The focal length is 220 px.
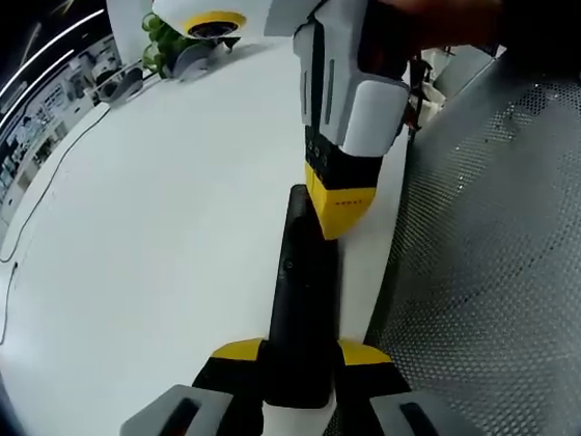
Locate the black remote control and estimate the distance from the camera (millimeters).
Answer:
(300, 297), 121 millimeters

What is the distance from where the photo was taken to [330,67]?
0.066 meters

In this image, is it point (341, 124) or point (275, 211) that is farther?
point (275, 211)

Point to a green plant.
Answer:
[167,37]

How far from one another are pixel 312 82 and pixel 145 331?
0.640 feet

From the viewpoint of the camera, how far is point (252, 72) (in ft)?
1.242

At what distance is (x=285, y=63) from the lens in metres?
0.398

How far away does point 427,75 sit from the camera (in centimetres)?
73.7

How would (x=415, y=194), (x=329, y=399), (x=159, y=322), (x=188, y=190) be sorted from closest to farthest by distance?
(x=329, y=399)
(x=159, y=322)
(x=415, y=194)
(x=188, y=190)

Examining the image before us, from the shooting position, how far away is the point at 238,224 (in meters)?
0.168

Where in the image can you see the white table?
(146, 255)

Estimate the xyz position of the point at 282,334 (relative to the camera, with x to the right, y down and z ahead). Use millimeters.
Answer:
(-5, 64, 109)

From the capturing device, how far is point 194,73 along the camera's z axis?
410 millimetres

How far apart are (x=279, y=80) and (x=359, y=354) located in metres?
0.400

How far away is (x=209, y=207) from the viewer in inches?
7.09

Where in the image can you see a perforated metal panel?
[509, 276]

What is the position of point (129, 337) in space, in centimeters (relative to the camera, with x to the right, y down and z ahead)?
(-13.0, 9.0, 11.8)

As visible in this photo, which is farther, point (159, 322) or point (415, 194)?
point (415, 194)

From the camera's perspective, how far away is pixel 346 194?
0.099 metres

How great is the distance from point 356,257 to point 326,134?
0.307ft

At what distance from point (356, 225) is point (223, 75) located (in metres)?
0.440
